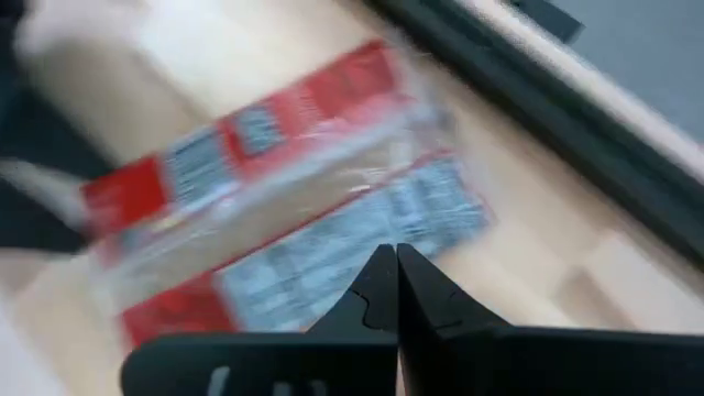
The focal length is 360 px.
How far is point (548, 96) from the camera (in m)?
0.147
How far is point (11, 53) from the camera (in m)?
0.153
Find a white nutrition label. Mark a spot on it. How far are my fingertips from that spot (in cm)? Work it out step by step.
Where the fingertips would meet: pixel (390, 260), depth ≈ 10.9 cm
White nutrition label: pixel (282, 286), depth ≈ 15.0 cm
Ahead = object depth − fingertip depth = 15.0 − 10.9 = 4.1 cm
Right of the fingertips ≈ -4.2 cm
Down from the fingertips ≈ 1.8 cm
Distance = √(ahead² + right² + down²) = √(4.1² + (-4.2)² + 1.8²) = 6.1 cm
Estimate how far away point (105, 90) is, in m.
0.181
